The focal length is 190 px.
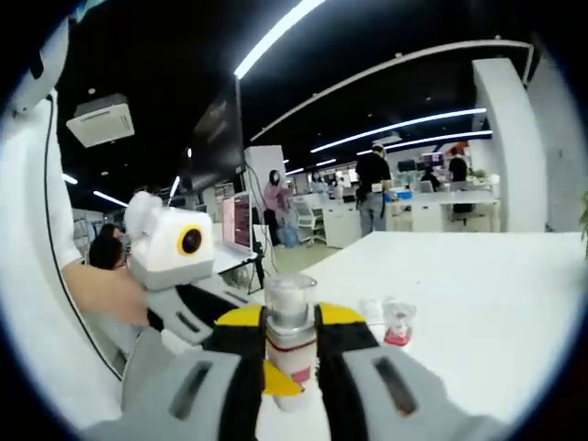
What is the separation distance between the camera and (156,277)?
0.12 m

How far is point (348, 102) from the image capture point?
9.951 ft

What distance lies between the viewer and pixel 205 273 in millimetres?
167

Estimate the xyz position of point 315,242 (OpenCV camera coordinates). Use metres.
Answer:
(0.460, 0.453, 3.787)

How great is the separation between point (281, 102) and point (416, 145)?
4258 millimetres

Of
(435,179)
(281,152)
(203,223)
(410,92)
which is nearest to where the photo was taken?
(203,223)

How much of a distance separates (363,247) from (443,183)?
143.83 inches

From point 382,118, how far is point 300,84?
2326 mm

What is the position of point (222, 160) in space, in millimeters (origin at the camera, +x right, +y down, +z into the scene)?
(-239, -203, 611)

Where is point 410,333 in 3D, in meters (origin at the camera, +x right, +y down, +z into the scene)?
(0.164, 0.158, 0.195)

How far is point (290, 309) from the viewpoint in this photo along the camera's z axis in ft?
0.33

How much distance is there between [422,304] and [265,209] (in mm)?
3710

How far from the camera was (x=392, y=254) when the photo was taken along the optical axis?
780 mm

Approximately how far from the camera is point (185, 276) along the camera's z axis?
0.468ft

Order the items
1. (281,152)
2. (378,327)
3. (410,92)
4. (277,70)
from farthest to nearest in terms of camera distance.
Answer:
(281,152)
(410,92)
(277,70)
(378,327)

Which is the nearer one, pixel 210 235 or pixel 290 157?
pixel 210 235

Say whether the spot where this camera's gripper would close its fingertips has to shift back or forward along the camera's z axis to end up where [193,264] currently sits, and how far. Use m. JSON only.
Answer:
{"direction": "forward", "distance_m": 0.022}

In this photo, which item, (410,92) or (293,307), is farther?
(410,92)

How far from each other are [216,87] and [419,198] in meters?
3.21

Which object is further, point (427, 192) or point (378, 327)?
point (427, 192)

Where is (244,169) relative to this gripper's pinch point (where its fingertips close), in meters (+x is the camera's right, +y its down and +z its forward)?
(-0.150, -0.201, 0.410)

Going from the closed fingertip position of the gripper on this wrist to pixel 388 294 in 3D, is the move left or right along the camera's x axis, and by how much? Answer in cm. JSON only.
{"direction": "right", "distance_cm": 27.6}

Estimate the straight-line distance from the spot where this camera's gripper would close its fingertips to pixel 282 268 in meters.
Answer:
2.69

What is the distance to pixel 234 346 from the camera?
0.06m

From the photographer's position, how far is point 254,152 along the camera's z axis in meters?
4.83

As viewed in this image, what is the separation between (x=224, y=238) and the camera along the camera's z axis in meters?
0.94

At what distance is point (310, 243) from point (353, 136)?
316.4cm
